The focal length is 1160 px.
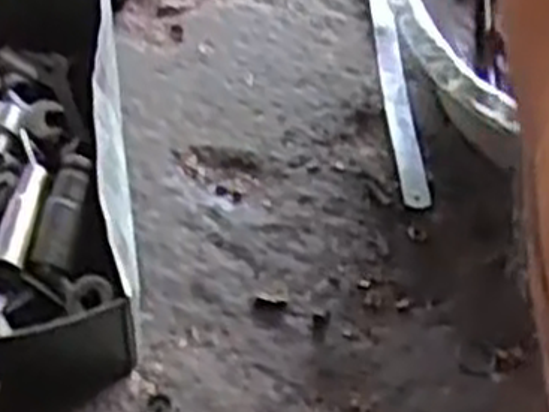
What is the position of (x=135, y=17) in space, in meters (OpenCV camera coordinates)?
(-0.121, -0.163, 1.004)

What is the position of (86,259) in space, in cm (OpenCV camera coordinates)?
(-12.0, 3.4, 73.5)

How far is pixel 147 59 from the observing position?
3.162ft

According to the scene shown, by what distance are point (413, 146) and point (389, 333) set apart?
0.544ft

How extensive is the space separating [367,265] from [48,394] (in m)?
0.25

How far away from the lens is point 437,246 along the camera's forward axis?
2.784 feet

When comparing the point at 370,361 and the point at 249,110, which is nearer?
the point at 370,361

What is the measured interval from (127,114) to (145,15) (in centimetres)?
13.9

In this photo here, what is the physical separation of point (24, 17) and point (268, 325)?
11.63 inches

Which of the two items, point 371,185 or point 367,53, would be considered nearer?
point 371,185

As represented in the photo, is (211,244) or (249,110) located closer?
(211,244)

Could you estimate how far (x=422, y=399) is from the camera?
762 mm

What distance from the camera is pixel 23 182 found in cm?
76.3

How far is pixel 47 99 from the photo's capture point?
81.4 centimetres

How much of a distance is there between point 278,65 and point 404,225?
0.20 m

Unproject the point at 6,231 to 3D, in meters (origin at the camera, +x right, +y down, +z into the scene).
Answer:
(-0.172, 0.016, 0.738)

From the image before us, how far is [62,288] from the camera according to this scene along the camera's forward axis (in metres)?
0.74

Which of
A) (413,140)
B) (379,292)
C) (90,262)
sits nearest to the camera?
(90,262)

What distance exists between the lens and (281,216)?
2.823 ft

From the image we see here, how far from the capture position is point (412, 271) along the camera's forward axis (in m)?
0.83

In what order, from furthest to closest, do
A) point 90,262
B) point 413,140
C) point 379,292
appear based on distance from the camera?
point 413,140 → point 379,292 → point 90,262

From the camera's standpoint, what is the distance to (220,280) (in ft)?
2.68

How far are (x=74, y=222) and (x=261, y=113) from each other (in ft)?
0.78
